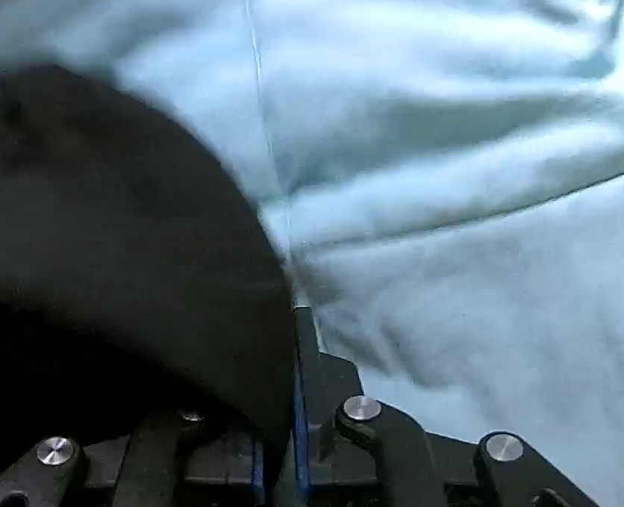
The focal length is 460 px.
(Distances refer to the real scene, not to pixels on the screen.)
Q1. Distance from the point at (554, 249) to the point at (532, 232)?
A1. 1.0 cm.

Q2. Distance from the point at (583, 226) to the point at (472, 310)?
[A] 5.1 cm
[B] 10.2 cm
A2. A

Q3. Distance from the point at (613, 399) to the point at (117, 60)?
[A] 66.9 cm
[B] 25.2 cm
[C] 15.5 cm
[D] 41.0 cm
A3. B

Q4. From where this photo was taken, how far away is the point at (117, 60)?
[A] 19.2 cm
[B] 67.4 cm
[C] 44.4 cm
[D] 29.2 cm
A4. A

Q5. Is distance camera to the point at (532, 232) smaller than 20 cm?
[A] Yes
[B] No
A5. A

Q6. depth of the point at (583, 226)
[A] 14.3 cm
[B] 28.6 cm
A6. A

